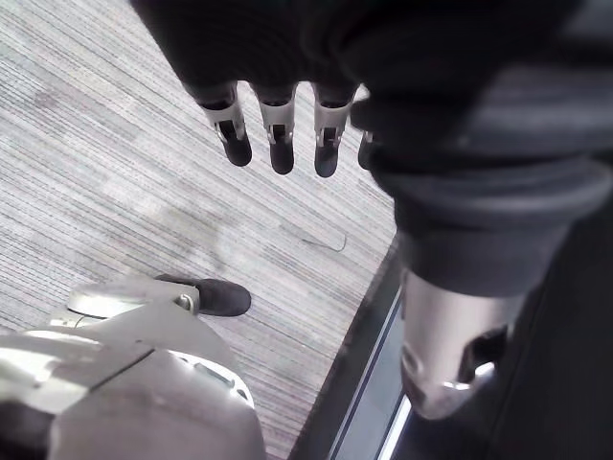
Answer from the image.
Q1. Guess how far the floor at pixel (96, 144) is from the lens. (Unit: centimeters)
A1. 53.2cm.

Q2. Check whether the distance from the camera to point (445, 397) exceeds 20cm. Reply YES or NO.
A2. NO.

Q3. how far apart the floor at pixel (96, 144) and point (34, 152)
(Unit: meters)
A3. 0.097m.

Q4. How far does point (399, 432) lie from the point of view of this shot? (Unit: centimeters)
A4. 50.5cm.

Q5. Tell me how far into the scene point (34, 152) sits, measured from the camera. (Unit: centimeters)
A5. 50.3cm.

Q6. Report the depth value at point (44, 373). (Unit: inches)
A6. 4.6in.

